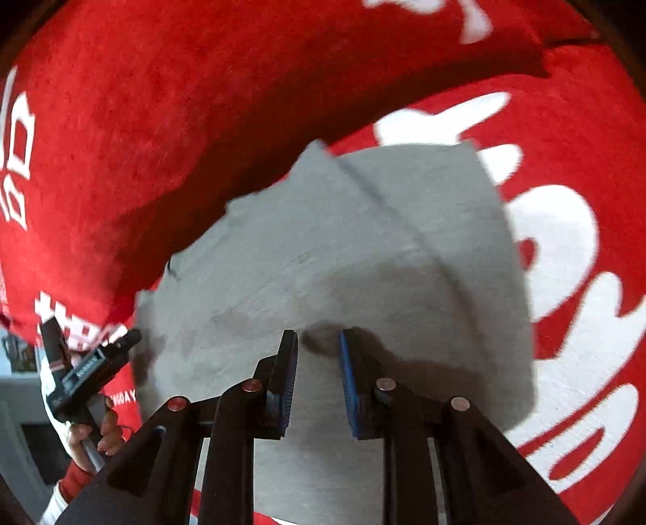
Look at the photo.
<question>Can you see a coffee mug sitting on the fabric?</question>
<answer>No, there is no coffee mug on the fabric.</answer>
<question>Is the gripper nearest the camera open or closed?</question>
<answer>Open</answer>
<question>Is the distance from the camera to the spot at pixel (422, 336) smaller than the distance from the camera to the spot at pixel (378, 232)?</question>
<answer>Yes.</answer>
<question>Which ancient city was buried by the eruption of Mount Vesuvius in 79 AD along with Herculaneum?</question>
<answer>Pompeii</answer>
<question>Under 200 millimetres from the camera, the red cloth at pixel (141, 121)?</question>
<answer>Yes.</answer>
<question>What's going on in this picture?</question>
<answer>A black two-fingered gripper reaches toward a piece of grey fabric lying on red fabric with white lettering, while a hand and another black device are visible at the left.</answer>
